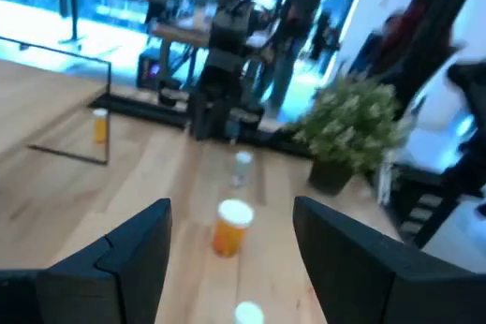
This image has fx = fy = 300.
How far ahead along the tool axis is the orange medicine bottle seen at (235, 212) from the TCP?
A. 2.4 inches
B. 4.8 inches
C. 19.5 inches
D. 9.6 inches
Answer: D
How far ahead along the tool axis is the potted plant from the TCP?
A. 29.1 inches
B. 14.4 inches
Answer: B
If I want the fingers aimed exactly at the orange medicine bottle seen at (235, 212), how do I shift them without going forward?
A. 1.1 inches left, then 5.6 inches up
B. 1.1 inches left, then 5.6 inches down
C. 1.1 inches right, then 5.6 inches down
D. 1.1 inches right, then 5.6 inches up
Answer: C
